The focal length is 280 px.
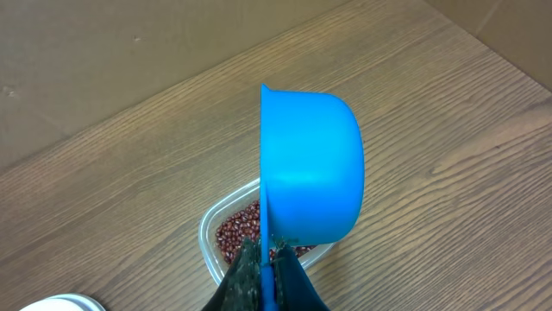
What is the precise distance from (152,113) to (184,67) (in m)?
0.10

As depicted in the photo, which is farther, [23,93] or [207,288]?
[23,93]

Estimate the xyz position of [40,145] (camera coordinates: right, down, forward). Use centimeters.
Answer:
(-40.7, -1.4, 48.4)

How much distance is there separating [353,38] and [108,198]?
1.698 ft

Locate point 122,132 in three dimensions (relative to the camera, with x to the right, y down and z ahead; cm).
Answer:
(-26.7, -3.7, 49.1)

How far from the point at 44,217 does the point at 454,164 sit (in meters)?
0.63

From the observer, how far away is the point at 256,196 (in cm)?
37.0

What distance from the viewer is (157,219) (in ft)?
1.36

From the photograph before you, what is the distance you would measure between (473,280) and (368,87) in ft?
1.04

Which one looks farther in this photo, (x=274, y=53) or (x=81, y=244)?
(x=274, y=53)

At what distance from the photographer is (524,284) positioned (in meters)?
0.34

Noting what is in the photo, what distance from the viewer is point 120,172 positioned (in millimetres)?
456

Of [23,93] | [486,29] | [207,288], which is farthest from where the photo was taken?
[486,29]

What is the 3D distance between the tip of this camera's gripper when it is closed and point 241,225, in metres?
0.27

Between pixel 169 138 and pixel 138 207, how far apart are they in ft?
0.40

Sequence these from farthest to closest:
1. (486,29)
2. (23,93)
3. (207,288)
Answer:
(486,29) > (23,93) > (207,288)

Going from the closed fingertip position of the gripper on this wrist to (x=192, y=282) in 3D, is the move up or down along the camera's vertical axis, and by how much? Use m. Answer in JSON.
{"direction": "down", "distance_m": 0.136}

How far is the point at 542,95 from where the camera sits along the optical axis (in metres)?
0.45

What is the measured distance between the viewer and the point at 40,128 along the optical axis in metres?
0.46

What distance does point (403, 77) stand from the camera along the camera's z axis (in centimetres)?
48.9

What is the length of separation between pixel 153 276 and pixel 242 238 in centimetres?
14.4

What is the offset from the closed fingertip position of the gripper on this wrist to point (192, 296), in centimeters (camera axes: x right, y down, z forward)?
(-10.6, 15.2, 26.9)

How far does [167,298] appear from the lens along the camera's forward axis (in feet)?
1.20

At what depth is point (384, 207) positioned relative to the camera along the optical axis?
0.39 m

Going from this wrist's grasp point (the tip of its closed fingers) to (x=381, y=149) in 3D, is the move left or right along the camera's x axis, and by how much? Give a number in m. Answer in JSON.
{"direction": "right", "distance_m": 0.167}

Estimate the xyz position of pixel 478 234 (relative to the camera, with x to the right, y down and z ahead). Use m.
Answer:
(0.271, 0.107, 0.366)

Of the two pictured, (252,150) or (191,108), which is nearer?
(252,150)
